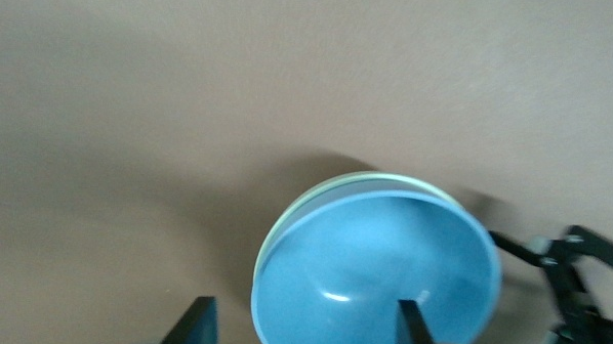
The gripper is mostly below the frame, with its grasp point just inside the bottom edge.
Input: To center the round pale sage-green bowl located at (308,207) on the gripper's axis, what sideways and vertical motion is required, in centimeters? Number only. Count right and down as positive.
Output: [-0.1, -4.6]
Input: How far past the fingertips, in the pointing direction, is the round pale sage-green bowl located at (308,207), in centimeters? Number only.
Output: 2.9
